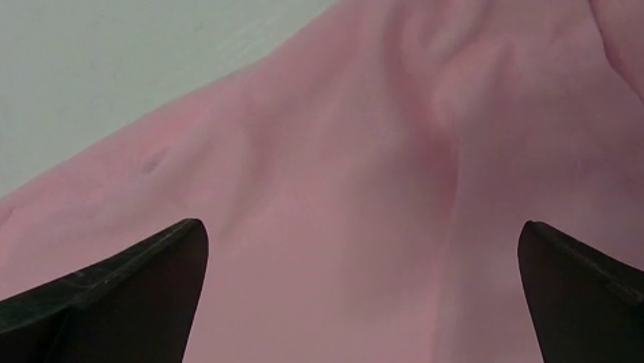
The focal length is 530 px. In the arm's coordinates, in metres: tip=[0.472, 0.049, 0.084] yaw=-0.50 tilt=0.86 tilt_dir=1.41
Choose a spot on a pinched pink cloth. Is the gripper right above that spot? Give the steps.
Pinched pink cloth: at (495, 85)
Going straight down, the gripper lands at: (418, 191)
Error right in the picture ~ 0.030 m
Error up in the picture ~ 0.043 m
Picture right, in the arm's axes = (cos(yaw), sin(yaw)) = (cos(-0.50), sin(-0.50)) = (0.878, -0.479)
Picture up, in the arm's axes = (-sin(yaw), cos(yaw)) = (0.479, 0.878)
Move = error right * picture right + error up * picture up = 0.030 * (0.878, -0.479) + 0.043 * (0.479, 0.878) = (0.047, 0.023) m
Target = tip + move = (0.472, 0.049) + (0.047, 0.023) = (0.519, 0.072) m
Distance to move = sqrt(0.047**2 + 0.023**2) = 0.052 m
Lined up (within 0.02 m)? 0.052 >= 0.02, so no
